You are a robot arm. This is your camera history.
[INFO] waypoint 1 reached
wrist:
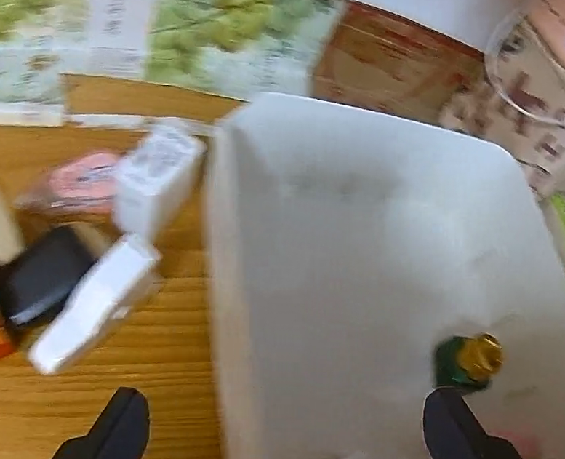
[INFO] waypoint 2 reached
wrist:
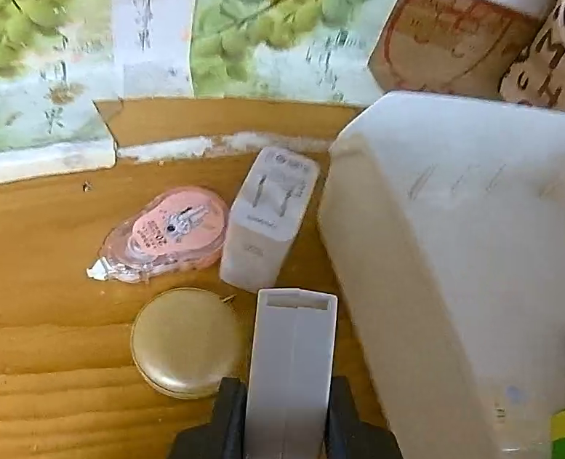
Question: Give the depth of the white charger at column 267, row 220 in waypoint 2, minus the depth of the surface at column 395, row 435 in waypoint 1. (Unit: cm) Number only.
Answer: -6.6

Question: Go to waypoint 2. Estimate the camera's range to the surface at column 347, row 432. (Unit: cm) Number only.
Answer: 9.0

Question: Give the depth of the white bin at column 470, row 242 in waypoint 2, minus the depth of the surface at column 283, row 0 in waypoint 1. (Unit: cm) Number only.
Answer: -5.5

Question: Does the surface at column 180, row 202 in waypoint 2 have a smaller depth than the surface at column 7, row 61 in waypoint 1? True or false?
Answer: True

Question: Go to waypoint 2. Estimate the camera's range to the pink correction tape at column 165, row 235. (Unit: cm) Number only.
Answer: 22.8

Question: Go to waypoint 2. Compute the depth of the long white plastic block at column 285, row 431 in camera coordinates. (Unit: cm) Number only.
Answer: 10.0

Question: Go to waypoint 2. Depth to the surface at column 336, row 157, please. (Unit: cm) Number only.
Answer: 22.5

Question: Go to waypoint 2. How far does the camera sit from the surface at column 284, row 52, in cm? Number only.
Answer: 34.9

